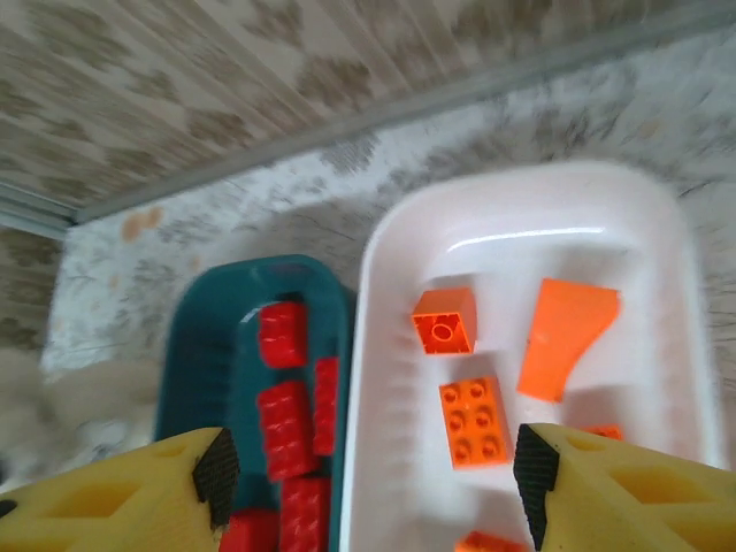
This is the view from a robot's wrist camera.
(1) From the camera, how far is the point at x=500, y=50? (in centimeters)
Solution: Approximately 33.6 cm
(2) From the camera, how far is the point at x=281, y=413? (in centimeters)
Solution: Approximately 32.4 cm
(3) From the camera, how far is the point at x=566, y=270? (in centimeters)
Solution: Approximately 26.7 cm
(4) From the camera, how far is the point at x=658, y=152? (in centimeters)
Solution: Approximately 25.9 cm
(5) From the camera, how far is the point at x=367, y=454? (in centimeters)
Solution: Approximately 24.8 cm
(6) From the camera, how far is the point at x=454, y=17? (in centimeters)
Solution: Approximately 31.0 cm
